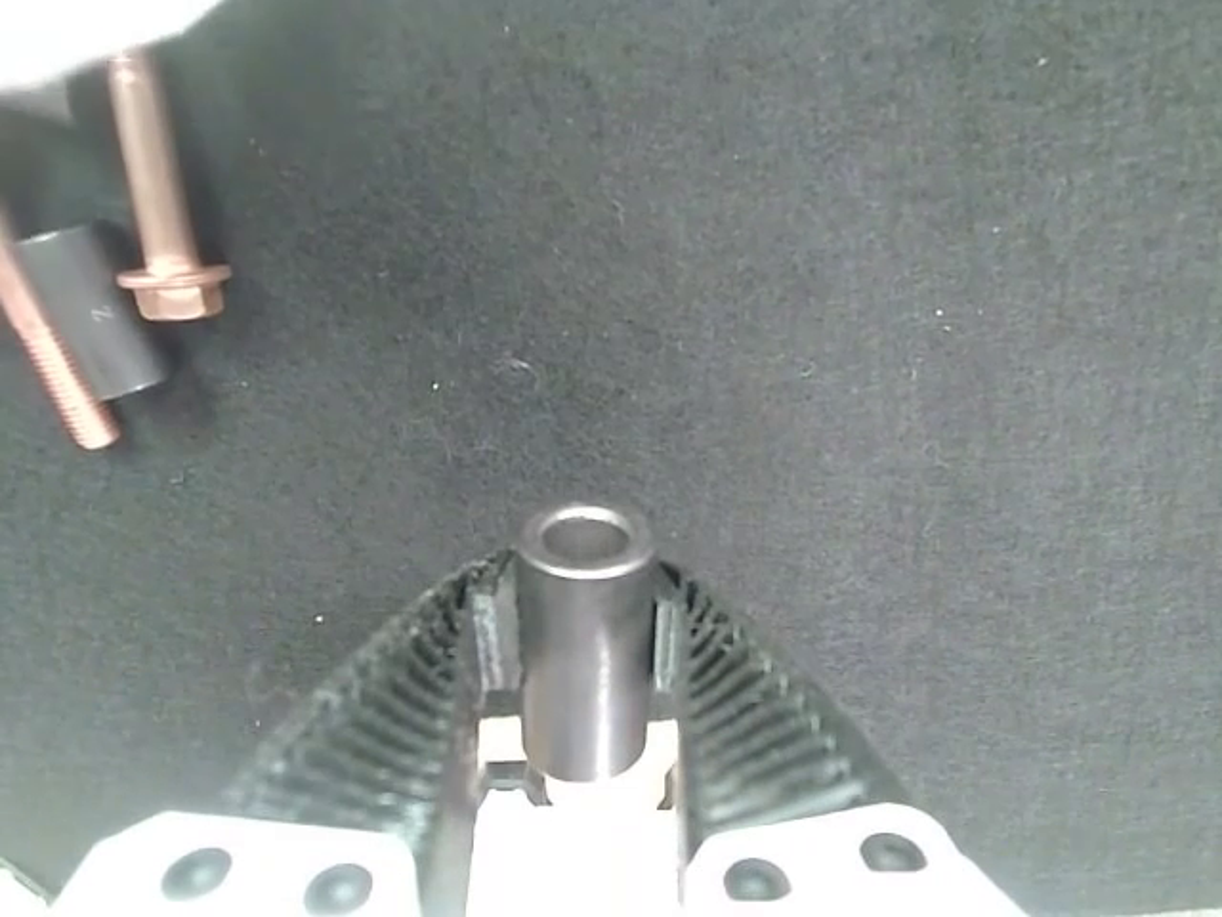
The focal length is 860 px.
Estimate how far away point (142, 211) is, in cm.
17.7
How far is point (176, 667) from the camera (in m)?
0.24
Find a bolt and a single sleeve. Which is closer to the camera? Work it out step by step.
Bolt: at (155, 172), depth ≈ 17.5 cm
Single sleeve: at (589, 669), depth ≈ 11.9 cm
Depths: 11.9 < 17.5
Closer: single sleeve
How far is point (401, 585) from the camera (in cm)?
22.2
